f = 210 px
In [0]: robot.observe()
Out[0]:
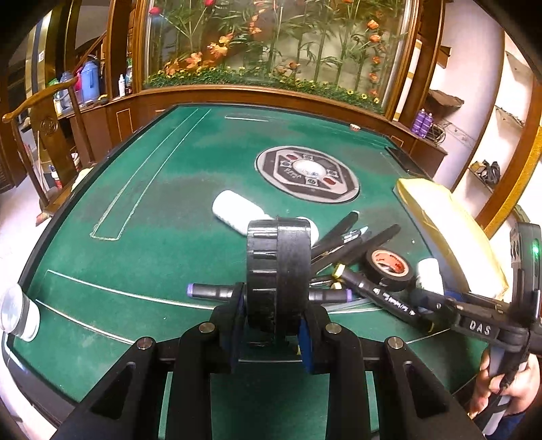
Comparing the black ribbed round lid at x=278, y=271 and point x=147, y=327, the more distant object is point x=147, y=327.
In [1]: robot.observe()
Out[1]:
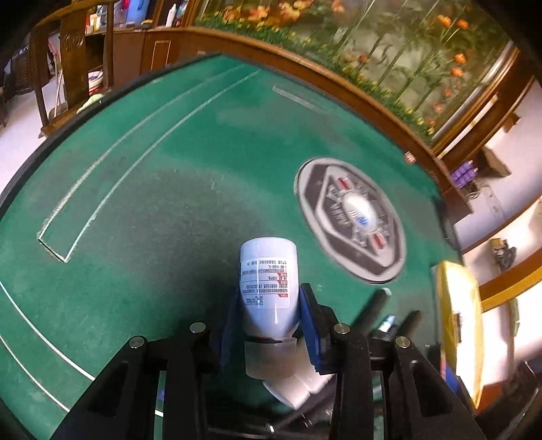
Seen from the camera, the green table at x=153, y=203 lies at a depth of 15.7cm.
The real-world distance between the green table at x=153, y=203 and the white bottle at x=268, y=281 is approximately 12.2cm.
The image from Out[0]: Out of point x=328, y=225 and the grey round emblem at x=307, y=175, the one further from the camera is the grey round emblem at x=307, y=175.
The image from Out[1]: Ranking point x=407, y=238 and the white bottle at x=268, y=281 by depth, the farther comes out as point x=407, y=238.
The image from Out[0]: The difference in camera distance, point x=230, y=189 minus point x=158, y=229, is 6.7cm.
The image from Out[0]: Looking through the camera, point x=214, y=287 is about 17.1cm away.
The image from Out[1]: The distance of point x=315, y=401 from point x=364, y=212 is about 23.3cm.
